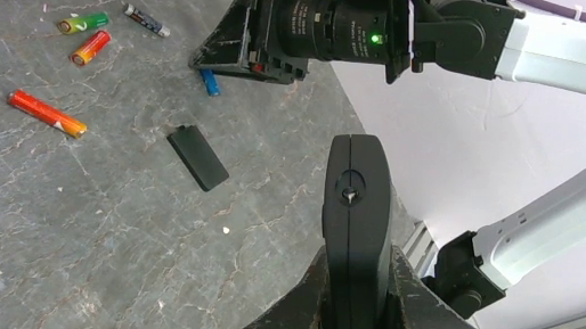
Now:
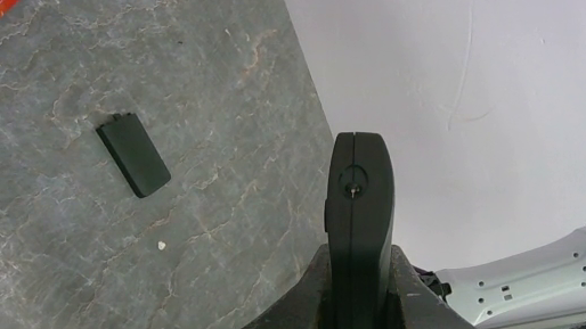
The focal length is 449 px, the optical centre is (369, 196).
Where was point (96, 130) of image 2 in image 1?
[167, 138]
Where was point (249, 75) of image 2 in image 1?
[290, 99]
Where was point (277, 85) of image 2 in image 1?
[317, 108]
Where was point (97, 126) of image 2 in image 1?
[167, 135]
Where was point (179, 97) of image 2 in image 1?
[231, 115]
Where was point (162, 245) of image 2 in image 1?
[226, 230]
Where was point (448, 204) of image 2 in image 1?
[497, 201]
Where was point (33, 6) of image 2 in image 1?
[115, 49]
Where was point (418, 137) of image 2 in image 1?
[457, 140]
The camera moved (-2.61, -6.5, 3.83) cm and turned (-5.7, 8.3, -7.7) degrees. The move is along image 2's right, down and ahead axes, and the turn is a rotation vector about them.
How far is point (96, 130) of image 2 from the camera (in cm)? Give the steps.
In image 1: (167, 138)
Lens distortion: small
Corrected for the turn = (167, 138) rotated by (5.7, -8.3, 7.7) degrees = (91, 51)
Parallax in y = 51 - 130 = -79 px
Pixels from centre = 51 - 196 = -145 px
Depth = (focal length * move down - pixels from centre * move ahead) / parallax = (449 * (-6.5) - (-145) * 3.83) / (-79) = (-2918.5 - (-555.35)) / (-79) = -2363.15 / (-79) = 29.9 cm
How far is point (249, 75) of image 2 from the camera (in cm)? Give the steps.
In image 1: (290, 99)
Lens distortion: small
Corrected for the turn = (290, 99) rotated by (5.7, -8.3, 7.7) degrees = (235, 32)
Parallax in y = 32 - 75 = -43 px
Pixels from centre = 32 - 196 = -164 px
Depth = (focal length * move down - pixels from centre * move ahead) / parallax = (449 * (-6.5) - (-164) * 3.83) / (-43) = (-2918.5 - (-628.12)) / (-43) = -2290.38 / (-43) = 53.3 cm
